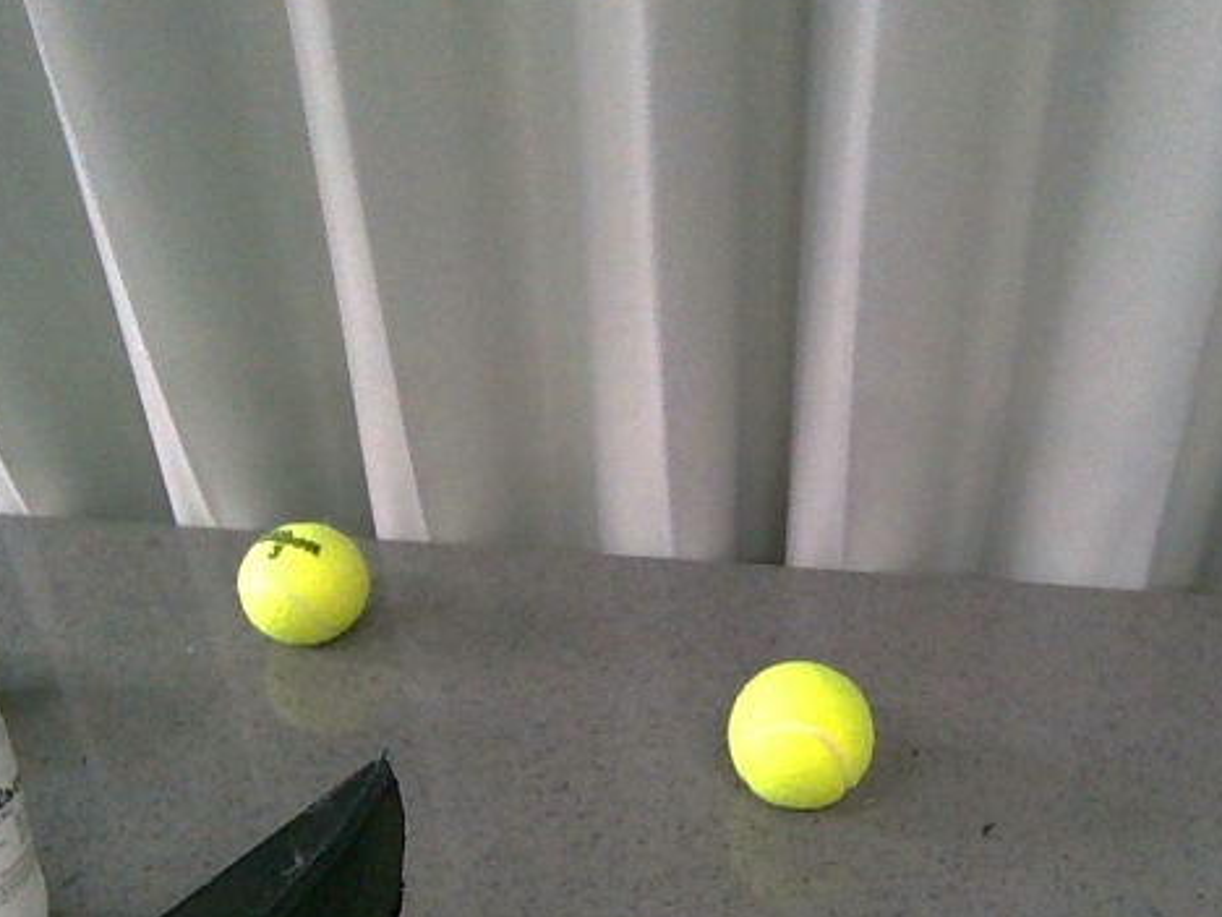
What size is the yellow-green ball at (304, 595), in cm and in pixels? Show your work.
True size ≈ 6.6 cm
Endpoints: (304, 523), (304, 643)
Size in pixels = 643 - 523 = 120 px
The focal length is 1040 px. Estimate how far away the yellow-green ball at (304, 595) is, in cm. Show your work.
Distance = focal length × true size / size in pixels = 1040 × 6.6 / 120 = 57.2 cm
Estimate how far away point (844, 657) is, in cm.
59.3
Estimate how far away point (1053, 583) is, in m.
0.675
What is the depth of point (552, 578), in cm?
66.3
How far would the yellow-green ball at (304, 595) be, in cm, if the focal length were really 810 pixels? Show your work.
Distance = focal length × true size / size in pixels = 810 × 6.6 / 120 = 44.5 cm
